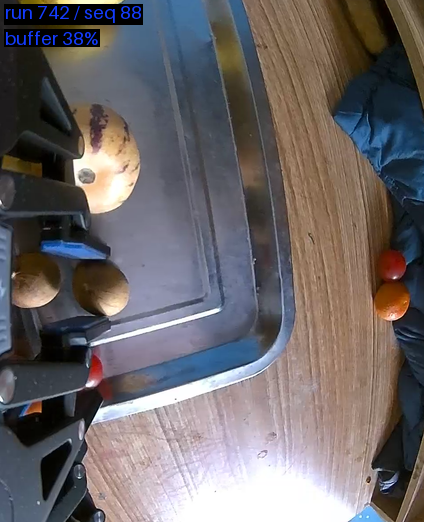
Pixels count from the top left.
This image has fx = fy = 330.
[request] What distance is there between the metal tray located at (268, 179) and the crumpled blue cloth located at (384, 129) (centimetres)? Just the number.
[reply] 10.8
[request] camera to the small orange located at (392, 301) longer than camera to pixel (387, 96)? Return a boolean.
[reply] True
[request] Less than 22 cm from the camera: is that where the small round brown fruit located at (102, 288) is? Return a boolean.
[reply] True
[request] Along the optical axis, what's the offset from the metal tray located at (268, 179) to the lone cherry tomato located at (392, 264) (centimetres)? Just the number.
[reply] 5.0
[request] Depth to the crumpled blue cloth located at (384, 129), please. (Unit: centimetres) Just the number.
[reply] 20.5
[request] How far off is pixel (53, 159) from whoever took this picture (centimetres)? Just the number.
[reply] 8.5
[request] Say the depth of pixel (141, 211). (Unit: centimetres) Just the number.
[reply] 17.6
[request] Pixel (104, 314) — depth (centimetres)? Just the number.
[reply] 14.1
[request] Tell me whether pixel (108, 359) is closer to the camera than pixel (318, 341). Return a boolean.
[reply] True
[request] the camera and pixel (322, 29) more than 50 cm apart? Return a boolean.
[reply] False
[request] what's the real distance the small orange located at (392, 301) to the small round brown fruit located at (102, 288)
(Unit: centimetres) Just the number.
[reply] 21.6
